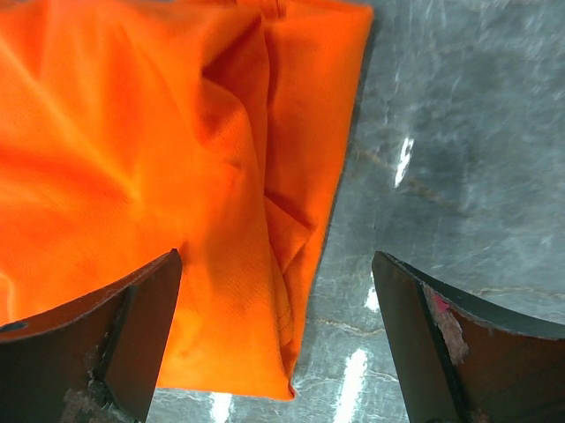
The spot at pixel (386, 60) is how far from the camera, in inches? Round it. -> 5 inches
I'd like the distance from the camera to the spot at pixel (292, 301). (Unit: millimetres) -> 167 millimetres
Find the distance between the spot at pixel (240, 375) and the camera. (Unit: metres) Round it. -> 0.17 metres
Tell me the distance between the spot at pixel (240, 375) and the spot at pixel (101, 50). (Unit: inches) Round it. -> 6 inches
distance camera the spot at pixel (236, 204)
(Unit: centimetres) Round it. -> 13 centimetres
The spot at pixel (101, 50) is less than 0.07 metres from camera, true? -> no
